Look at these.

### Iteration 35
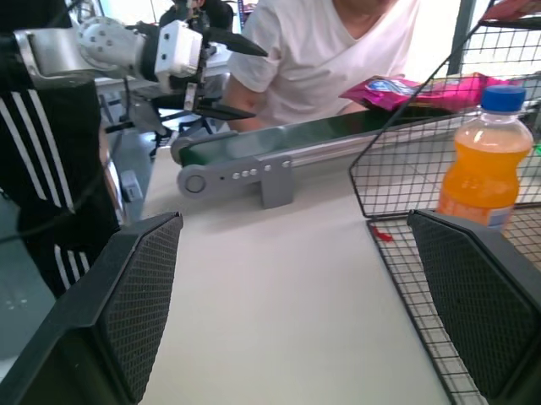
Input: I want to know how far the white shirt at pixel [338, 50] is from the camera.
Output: 78.4 cm.

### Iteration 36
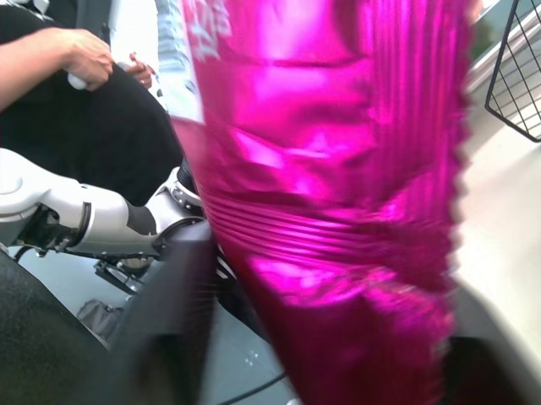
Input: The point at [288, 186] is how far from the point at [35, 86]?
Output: 75.7 cm.
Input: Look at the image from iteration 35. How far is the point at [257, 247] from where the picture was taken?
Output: 37.3 cm.
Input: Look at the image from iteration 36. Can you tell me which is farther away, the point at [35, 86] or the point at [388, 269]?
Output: The point at [35, 86].
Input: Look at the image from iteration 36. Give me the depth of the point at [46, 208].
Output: 27.3 cm.
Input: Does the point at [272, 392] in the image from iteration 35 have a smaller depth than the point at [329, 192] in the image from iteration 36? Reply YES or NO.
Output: NO.
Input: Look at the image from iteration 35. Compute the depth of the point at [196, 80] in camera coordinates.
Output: 35.5 cm.
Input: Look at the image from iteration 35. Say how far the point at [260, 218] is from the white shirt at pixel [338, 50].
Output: 55.6 cm.
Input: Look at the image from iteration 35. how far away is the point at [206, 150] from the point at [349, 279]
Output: 25.2 cm.
